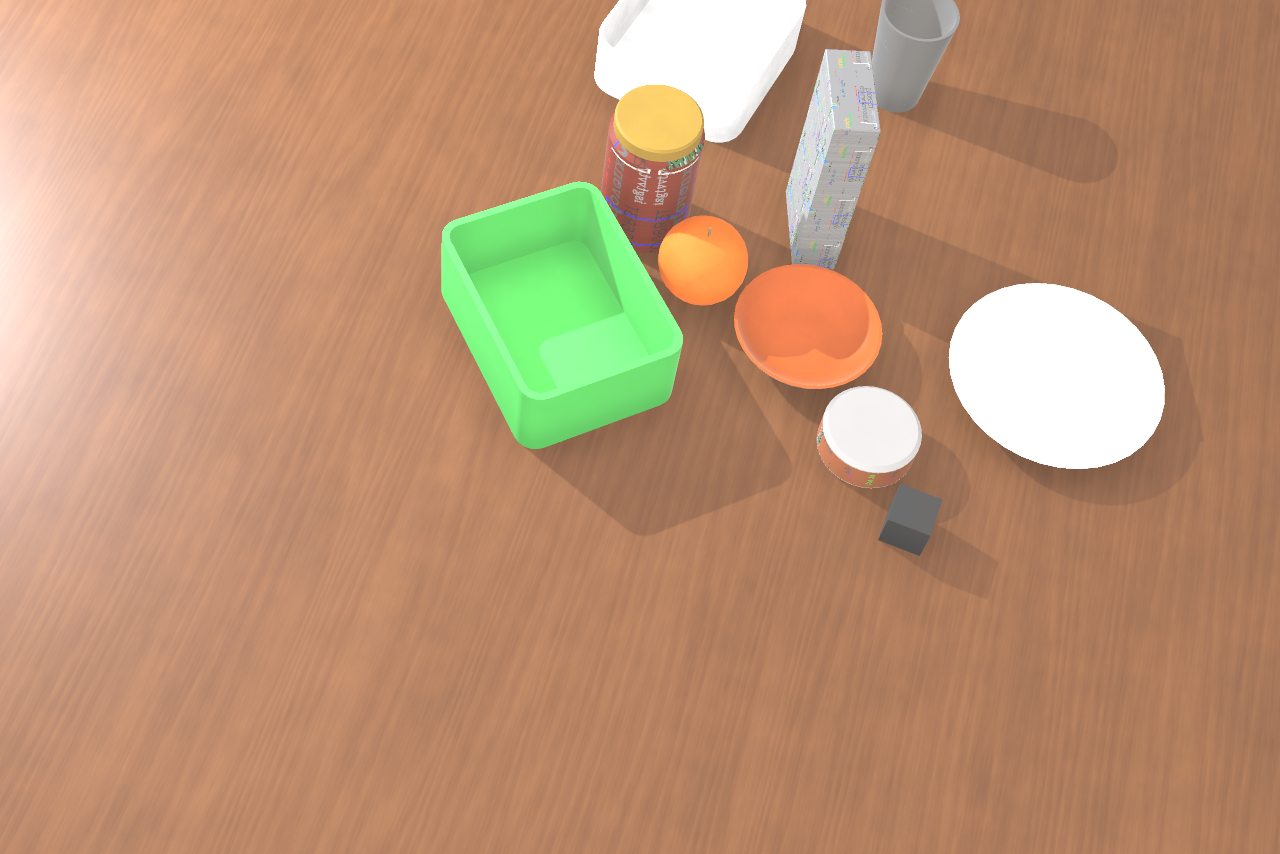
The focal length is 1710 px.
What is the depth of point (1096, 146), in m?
1.678
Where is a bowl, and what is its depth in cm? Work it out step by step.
Position in the image: (808, 326)
Edge pixels: (735, 326), (881, 326)
Size in pixels = 881 - 735 = 146 px
Physical size ~ 12.9 cm
Depth = focal length * physical size / size in pixels = 1710 * 12.9 / 146 = 151.1 cm
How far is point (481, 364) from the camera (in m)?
1.462
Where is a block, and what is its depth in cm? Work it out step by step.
Position in the image: (910, 519)
Edge pixels: (900, 547), (920, 492)
Size in pixels = sqrt((920 - 900)**2 + (547 - 492)**2) = 59 px
Physical size ~ 4.9 cm
Depth = focal length * physical size / size in pixels = 1710 * 4.9 / 59 = 142.0 cm
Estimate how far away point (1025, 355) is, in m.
1.535
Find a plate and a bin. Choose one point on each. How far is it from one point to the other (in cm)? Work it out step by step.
Plate: pixel (1056, 376), depth ~ 152.7 cm
Bin: pixel (559, 314), depth ~ 150.7 cm
Offset across the image ~ 44.5 cm
Depth offset = 152.7 - 150.7 = 2.0 cm
Total distance = sqrt(offset across the image**2 + depth offset**2) = sqrt(44.5**2 + 2.0**2) = 44.5 cm
